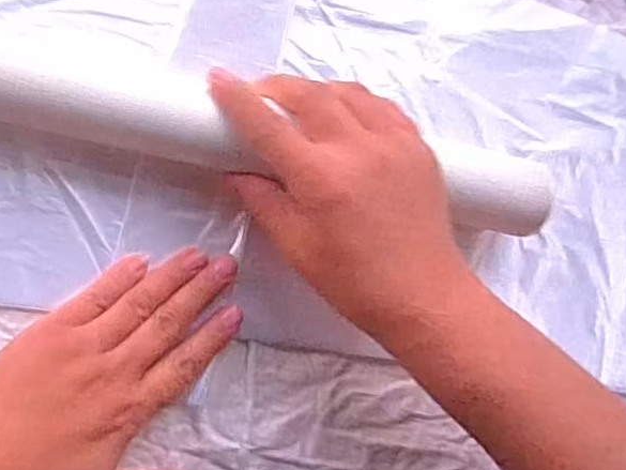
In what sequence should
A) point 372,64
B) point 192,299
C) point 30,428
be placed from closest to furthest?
point 30,428 < point 192,299 < point 372,64

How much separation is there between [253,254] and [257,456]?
10.2 cm

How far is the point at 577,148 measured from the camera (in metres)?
0.406

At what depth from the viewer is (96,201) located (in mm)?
315

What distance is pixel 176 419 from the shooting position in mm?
334

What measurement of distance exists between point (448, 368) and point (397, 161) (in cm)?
8.8

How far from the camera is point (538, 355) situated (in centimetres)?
30.8

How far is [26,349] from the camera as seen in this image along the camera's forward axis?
286 mm

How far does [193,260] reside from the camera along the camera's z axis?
0.327m

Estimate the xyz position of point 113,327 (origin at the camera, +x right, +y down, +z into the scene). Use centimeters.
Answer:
(-9.5, 4.3, 30.4)

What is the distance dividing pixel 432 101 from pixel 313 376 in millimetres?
161

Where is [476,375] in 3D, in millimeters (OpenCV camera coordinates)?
(61, 55, 294)

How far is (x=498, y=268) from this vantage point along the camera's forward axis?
1.282ft

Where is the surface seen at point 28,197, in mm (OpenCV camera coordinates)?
(-139, -18, 301)

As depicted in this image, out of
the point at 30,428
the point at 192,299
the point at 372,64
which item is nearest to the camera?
the point at 30,428

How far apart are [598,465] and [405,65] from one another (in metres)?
0.205

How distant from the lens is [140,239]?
1.064 feet

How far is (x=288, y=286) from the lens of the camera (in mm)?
350

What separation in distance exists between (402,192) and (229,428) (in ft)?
0.489

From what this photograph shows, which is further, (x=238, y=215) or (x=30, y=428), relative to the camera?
(x=238, y=215)

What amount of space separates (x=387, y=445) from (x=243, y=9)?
238 millimetres
